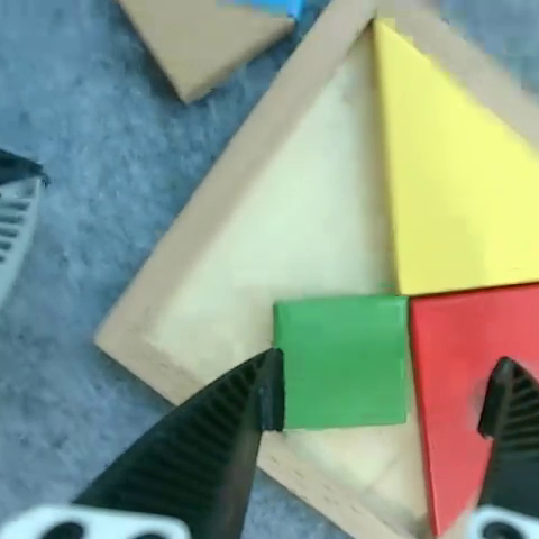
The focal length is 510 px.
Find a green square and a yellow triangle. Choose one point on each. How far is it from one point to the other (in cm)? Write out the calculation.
Green square: at (344, 345), depth ≈ 13.4 cm
Yellow triangle: at (486, 213), depth ≈ 12.9 cm
Difference across the image ≈ 5.0 cm
Depth difference = 13.4 - 12.9 = 0.5 cm
Total distance = √(difference across the image² + depth difference²) = √(5.0² + 0.5²) = 5.0 cm
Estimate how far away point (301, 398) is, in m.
0.136
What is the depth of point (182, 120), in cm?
13.7
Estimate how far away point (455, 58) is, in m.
0.125
